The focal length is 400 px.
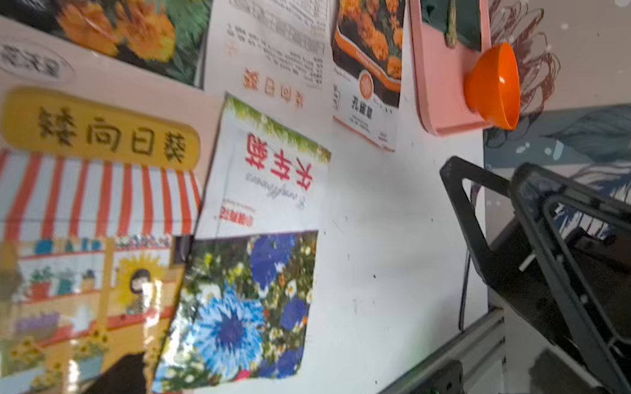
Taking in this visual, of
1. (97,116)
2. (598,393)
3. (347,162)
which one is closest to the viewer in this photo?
(598,393)

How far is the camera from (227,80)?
0.770 feet

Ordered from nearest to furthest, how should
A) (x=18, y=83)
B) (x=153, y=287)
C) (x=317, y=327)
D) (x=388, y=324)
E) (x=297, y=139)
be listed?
(x=18, y=83)
(x=153, y=287)
(x=297, y=139)
(x=317, y=327)
(x=388, y=324)

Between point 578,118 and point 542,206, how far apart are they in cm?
56.6

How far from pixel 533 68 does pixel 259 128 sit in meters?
0.583

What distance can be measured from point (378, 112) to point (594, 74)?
1.470ft

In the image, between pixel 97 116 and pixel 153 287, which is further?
pixel 153 287

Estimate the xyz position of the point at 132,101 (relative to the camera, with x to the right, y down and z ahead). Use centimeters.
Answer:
(-8.4, -4.3, 19.0)

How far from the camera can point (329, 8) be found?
12.22 inches

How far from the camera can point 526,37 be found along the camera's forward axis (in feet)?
2.131

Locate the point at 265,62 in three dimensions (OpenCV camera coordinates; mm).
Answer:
(-32, -82, 256)

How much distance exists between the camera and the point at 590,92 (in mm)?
593

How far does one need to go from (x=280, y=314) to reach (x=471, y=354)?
0.382 m

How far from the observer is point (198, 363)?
22.7 centimetres

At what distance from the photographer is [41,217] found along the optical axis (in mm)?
164

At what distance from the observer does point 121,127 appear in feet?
0.611

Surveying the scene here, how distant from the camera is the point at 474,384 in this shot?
22.27 inches

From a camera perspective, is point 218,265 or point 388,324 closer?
point 218,265

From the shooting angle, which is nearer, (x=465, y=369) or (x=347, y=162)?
(x=347, y=162)

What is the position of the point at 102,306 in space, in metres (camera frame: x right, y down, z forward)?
(-0.091, 0.042, 0.188)

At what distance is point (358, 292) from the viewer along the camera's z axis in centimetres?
34.7

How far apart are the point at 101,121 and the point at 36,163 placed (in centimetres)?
3.0

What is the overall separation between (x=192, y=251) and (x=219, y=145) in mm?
55
